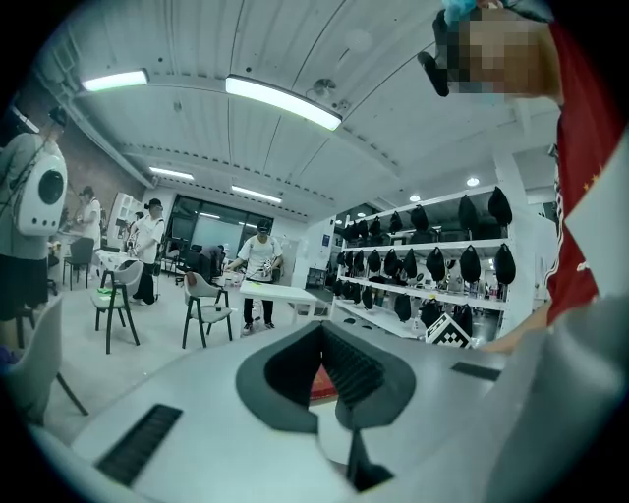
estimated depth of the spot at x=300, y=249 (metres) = 4.90
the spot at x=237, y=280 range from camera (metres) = 4.25
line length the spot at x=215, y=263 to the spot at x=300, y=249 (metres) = 2.61
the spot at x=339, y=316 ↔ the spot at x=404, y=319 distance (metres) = 1.25
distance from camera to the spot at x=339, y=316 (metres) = 2.24
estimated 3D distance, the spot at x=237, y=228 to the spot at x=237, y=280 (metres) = 1.63
